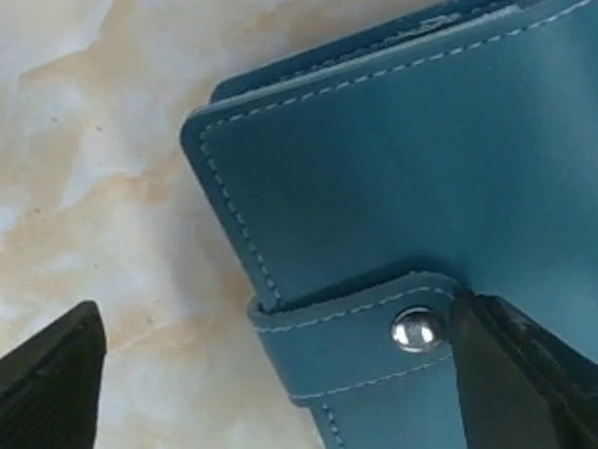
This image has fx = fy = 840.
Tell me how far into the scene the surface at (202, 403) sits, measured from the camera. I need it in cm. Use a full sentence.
The depth of the surface at (202, 403) is 18.5 centimetres.

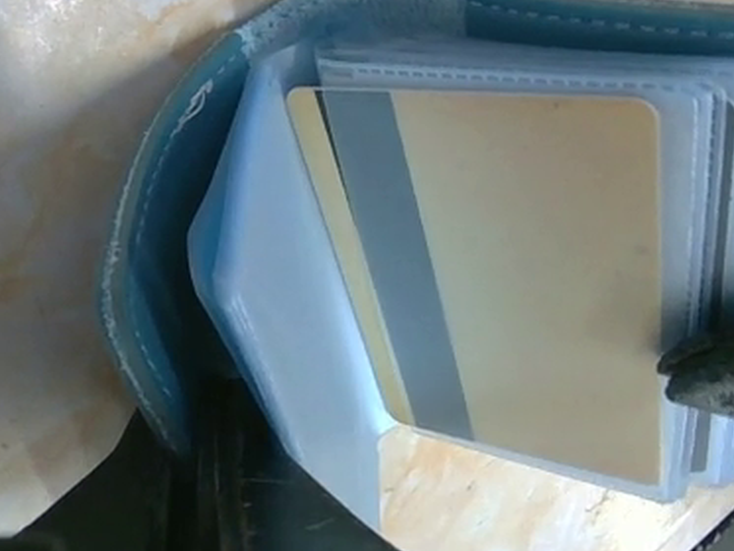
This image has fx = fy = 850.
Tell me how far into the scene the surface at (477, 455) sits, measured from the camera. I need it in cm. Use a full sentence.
The depth of the surface at (477, 455) is 23.6 centimetres.

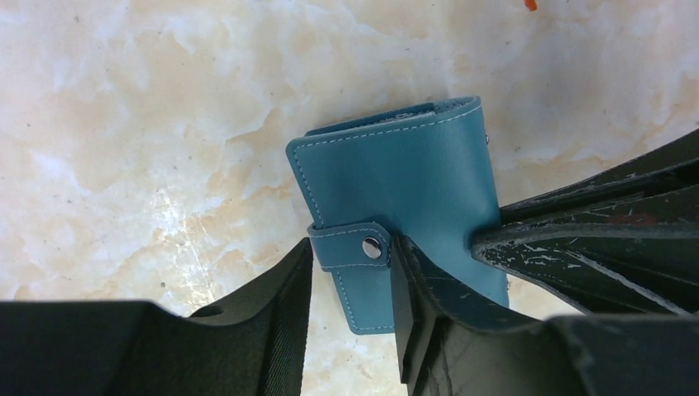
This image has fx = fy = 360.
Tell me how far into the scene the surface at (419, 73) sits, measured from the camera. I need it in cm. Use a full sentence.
The depth of the surface at (419, 73) is 16.9 centimetres.

